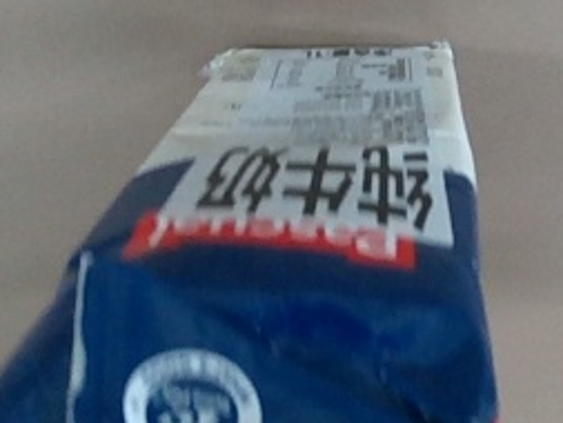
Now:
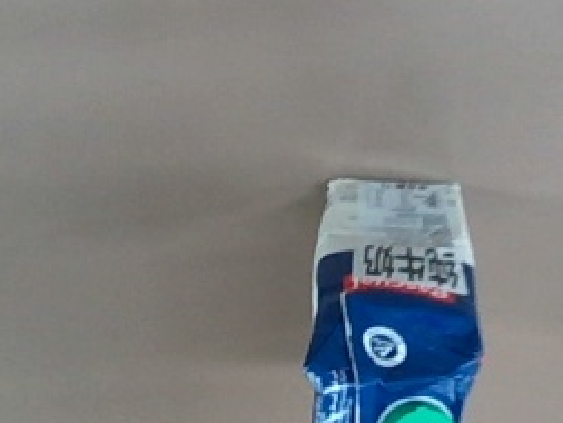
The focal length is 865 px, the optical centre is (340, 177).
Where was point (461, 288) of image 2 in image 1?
[439, 229]
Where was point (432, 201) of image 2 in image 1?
[398, 71]
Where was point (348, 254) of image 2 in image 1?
[180, 169]
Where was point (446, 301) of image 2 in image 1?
[393, 265]
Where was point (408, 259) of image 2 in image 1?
[315, 169]
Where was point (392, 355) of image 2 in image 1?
out of view
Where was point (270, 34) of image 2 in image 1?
out of view
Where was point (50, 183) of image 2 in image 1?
out of view
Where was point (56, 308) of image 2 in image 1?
out of view
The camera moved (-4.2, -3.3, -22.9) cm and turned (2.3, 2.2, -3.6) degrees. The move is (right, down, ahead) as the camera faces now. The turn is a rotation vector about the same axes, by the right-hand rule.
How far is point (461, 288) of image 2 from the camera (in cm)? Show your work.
In image 1: (439, 229)
Lens distortion: small
Corrected for the turn = (439, 229) rotated by (-2.3, -2.2, 3.6) degrees = (401, 269)
Shift in x = 401 − 461 = -60 px
Pixels from centre = 401 − 340 = 61 px
Depth = (focal length × move right − pixels from centre × move ahead) ÷ shift = (865 × (-4.2) − 61 × (-22.9)) ÷ (-60) = (-3633 − (-1396.9)) ÷ (-60) = -2236.1 ÷ (-60) = 37.3 cm
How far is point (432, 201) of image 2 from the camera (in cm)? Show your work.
In image 1: (398, 71)
Lens distortion: small
Corrected for the turn = (398, 71) rotated by (-2.3, -2.2, 3.6) degrees = (370, 109)
Shift in y = 109 − 201 = -92 px
Pixels from centre = 109 − 177 = -68 px
Depth = (focal length × move down − pixels from centre × move ahead) ÷ shift = (865 × (-3.3) − (-68) × (-22.9)) ÷ (-92) = (-2854.5 − 1557.2) ÷ (-92) = -4411.7 ÷ (-92) = 48.0 cm
